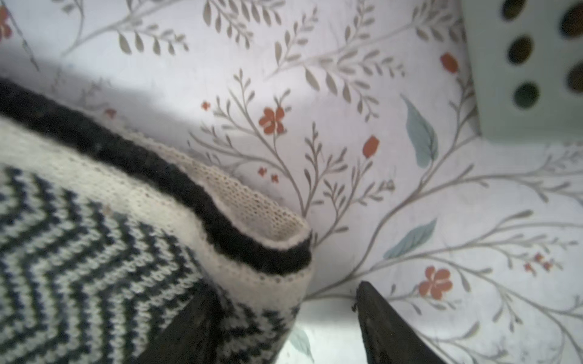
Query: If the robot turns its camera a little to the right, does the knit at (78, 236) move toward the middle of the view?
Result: No
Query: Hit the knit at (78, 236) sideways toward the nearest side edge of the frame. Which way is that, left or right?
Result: Left
